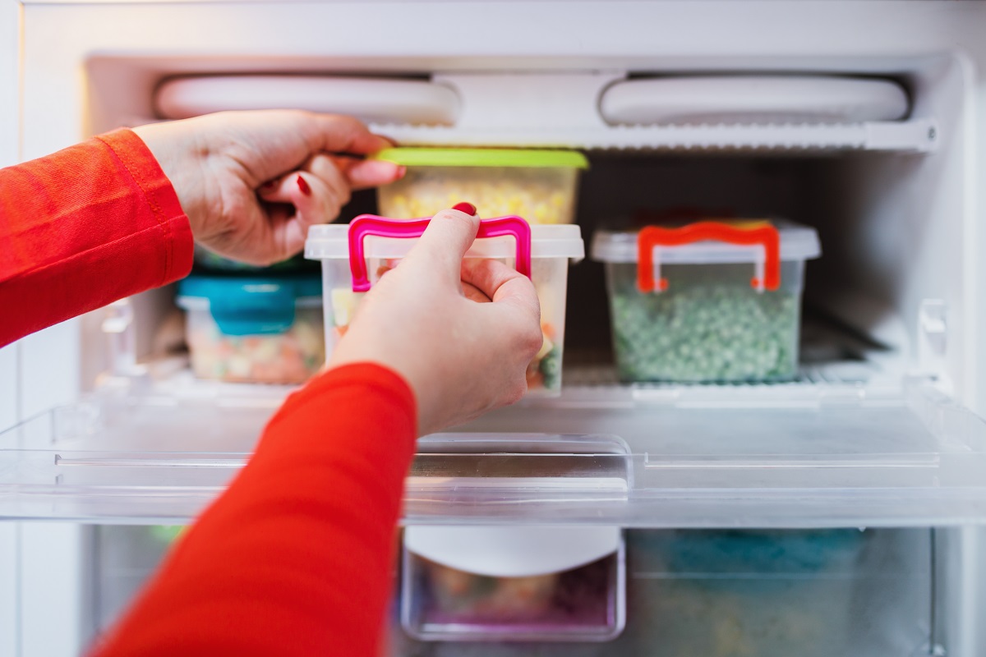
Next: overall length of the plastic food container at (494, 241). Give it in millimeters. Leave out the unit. 146
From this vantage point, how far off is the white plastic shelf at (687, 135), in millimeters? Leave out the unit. 673
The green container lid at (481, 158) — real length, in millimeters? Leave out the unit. 126
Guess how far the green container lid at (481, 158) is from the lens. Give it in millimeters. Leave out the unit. 645
